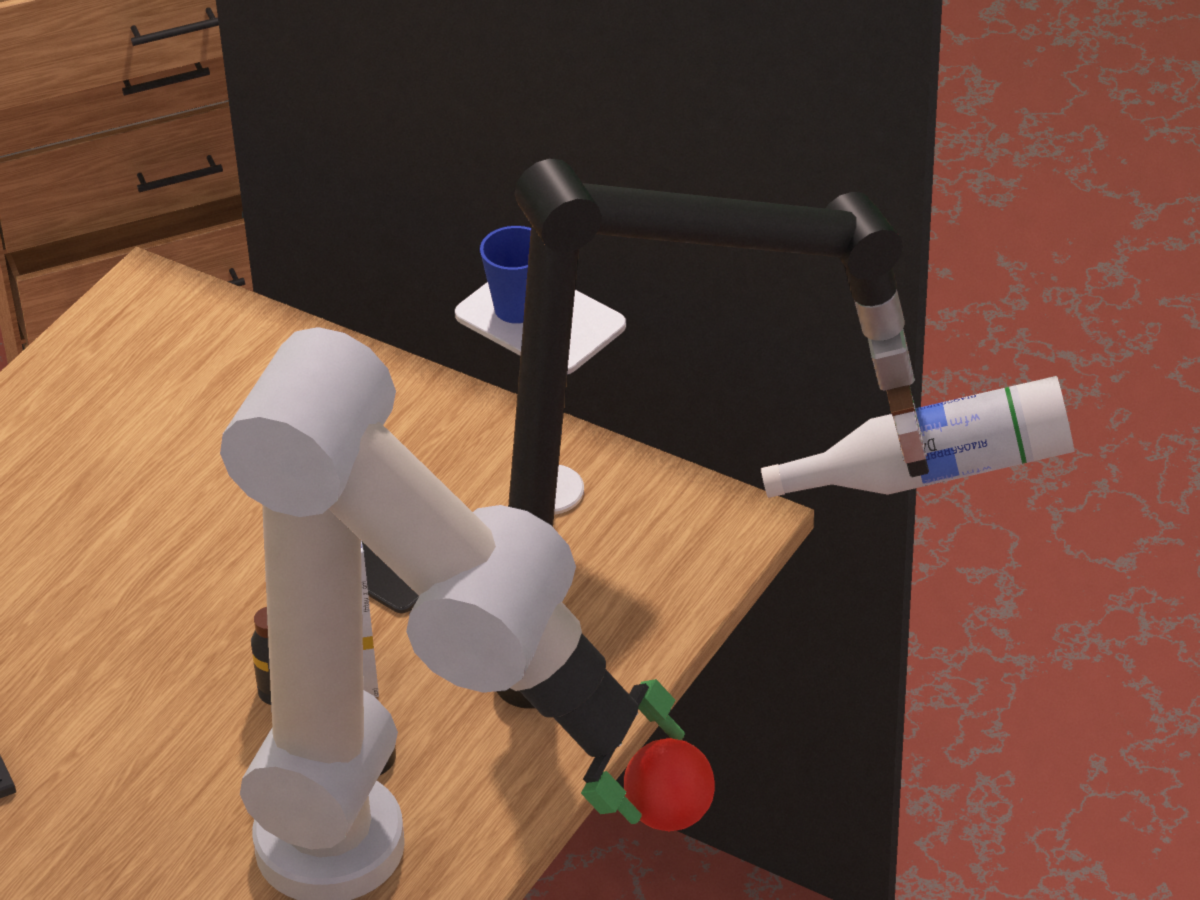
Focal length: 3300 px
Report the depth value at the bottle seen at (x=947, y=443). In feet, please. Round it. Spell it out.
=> ten feet
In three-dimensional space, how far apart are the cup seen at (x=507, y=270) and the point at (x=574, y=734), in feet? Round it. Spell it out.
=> two feet
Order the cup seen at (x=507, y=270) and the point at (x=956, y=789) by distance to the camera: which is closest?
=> the cup seen at (x=507, y=270)
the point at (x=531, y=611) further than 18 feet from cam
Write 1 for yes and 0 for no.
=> 0
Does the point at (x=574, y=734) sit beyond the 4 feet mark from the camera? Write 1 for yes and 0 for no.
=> 1
